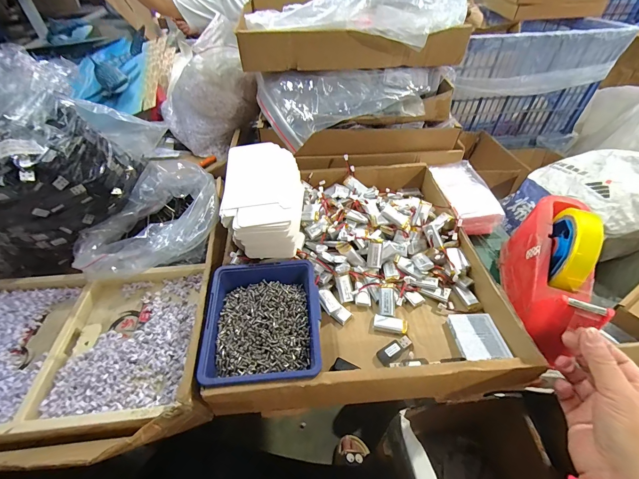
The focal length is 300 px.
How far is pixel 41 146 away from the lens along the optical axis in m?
0.363

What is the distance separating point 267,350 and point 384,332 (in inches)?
5.76

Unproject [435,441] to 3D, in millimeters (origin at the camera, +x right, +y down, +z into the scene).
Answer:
(324, 564, 839)

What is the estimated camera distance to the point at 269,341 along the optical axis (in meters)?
0.337

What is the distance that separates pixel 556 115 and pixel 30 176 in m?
1.803

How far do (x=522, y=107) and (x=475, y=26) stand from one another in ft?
1.542

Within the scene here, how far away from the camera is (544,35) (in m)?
1.078

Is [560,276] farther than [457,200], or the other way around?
[457,200]

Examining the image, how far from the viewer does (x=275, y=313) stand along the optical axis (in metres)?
0.359

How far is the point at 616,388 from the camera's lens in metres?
0.243

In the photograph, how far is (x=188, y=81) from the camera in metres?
0.621

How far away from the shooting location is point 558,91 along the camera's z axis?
1274 millimetres

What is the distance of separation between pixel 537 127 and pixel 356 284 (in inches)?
58.06

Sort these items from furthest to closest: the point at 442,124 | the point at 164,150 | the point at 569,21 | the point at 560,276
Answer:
the point at 569,21 > the point at 164,150 > the point at 442,124 > the point at 560,276

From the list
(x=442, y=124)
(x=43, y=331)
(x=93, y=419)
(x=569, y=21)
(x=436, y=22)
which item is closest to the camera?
(x=93, y=419)

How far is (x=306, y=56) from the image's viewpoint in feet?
1.676

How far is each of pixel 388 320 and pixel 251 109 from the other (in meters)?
0.518

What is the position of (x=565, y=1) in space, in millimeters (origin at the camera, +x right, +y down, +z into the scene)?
(1037, -1002, 1269)

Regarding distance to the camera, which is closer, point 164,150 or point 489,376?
point 489,376

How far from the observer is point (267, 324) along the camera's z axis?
13.81 inches

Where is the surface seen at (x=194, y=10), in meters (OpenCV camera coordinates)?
(-0.480, -0.883, 1.159)

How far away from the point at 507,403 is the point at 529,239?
29.82 inches
